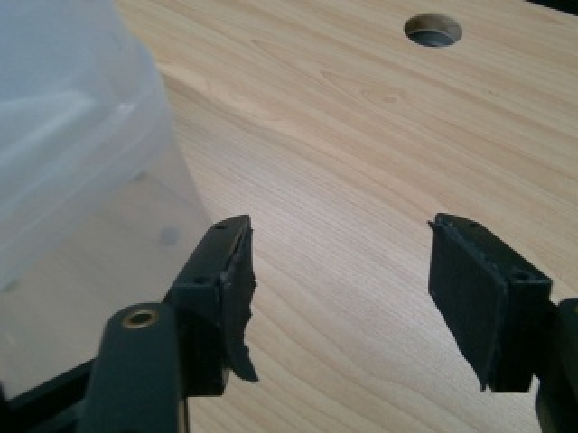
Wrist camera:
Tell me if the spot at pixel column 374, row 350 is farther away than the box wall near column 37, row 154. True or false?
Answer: true
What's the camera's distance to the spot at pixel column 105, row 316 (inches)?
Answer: 8.7 inches, roughly.
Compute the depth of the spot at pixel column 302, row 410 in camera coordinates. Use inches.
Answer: 7.3 inches, roughly.
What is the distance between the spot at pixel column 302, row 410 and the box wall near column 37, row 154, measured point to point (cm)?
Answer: That's roughly 15.4 centimetres.
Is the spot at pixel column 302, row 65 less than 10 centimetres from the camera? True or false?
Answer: false
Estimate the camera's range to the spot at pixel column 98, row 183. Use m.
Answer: 0.145 metres from the camera.
